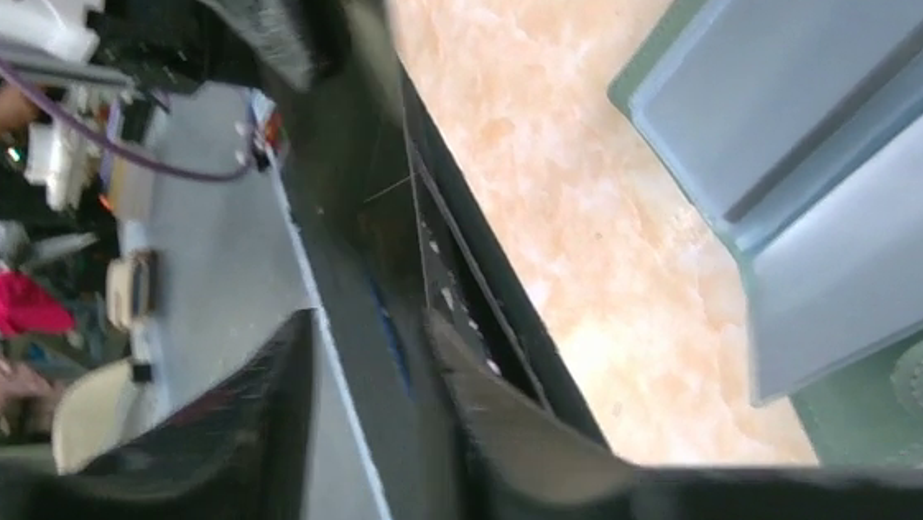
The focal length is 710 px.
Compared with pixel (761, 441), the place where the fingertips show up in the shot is higher.
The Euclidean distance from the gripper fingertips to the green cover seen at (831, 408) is 0.123 m.
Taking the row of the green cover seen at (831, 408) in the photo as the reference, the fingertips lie above it.
